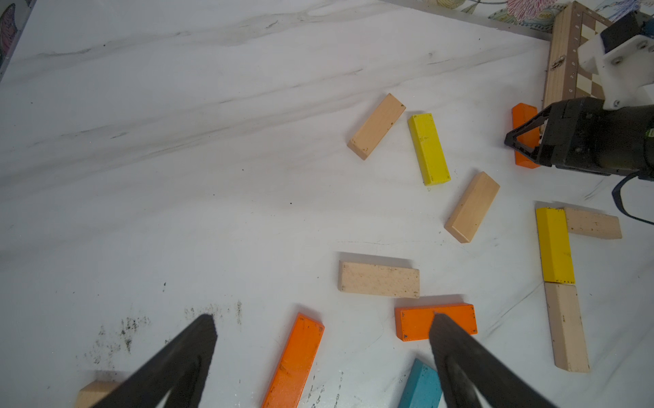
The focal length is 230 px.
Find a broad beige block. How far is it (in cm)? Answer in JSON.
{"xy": [362, 278], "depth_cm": 24.2}
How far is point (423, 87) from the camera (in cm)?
33.0
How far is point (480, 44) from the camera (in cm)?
36.9
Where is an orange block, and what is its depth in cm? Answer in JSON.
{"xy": [291, 374], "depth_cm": 21.1}
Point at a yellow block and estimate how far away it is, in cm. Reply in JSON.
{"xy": [432, 163], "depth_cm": 28.7}
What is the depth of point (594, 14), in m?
0.383
